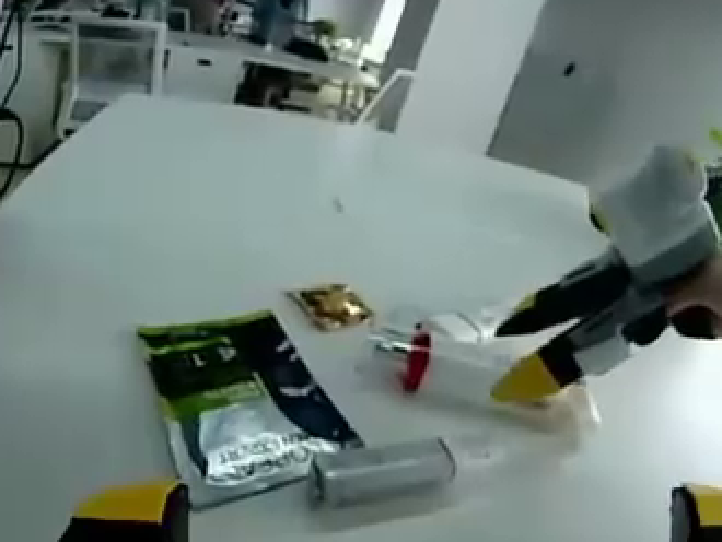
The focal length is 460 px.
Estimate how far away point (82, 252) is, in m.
0.351
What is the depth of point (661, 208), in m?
0.242
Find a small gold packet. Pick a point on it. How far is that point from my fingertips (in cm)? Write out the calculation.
Where the fingertips would meet: pixel (421, 462), depth ≈ 12.4 cm
Small gold packet: pixel (335, 307), depth ≈ 42.0 cm
Forward = object depth - fingertip depth = 42.0 - 12.4 = 29.6 cm
Right of the fingertips ≈ -8.4 cm
Down from the fingertips ≈ -2.9 cm
Total distance = √(forward² + right² + down²) = √(29.6² + (-8.4)² + (-2.9)²) = 30.9 cm
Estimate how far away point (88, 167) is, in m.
0.501
